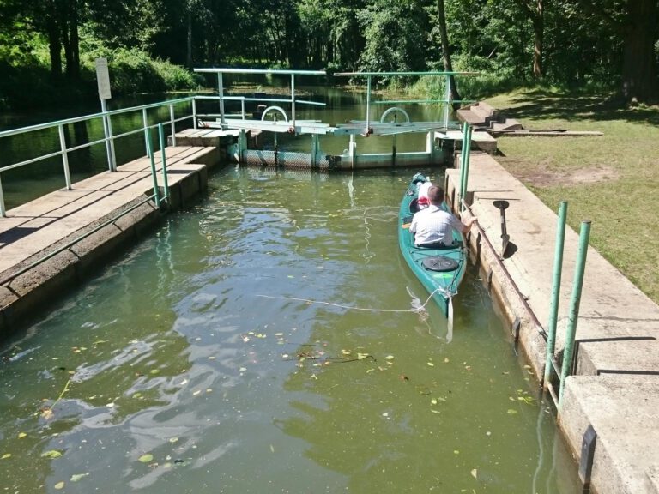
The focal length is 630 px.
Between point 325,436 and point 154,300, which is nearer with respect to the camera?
point 325,436

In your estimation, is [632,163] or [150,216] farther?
[632,163]

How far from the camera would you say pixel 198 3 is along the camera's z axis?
5969 centimetres

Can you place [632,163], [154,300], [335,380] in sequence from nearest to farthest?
[335,380], [154,300], [632,163]

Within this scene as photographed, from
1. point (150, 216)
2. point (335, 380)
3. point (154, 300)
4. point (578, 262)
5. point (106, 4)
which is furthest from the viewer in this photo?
point (106, 4)

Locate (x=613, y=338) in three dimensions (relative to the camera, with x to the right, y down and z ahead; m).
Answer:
(2.51, 0.81, 5.45)

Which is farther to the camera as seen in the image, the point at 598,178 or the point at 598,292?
the point at 598,178

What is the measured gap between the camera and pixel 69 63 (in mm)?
41596

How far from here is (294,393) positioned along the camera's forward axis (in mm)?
5954

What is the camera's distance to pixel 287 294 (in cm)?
829

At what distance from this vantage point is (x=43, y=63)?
43.2 metres

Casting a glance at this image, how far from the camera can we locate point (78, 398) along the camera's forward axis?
5.88 metres

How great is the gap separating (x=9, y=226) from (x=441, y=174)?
1109 centimetres

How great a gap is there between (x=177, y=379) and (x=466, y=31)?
4212 cm

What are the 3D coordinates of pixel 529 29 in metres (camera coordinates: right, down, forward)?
(12.71, -13.79, 39.29)

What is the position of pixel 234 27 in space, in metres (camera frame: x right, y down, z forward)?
(-9.78, -22.69, 65.50)

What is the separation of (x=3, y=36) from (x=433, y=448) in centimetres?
4500

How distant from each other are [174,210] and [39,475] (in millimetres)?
7906

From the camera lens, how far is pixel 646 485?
359 centimetres

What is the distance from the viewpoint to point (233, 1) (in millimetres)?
64681

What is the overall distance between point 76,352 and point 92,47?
52.2m

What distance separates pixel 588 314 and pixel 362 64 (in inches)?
1988

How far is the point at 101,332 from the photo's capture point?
23.7 ft
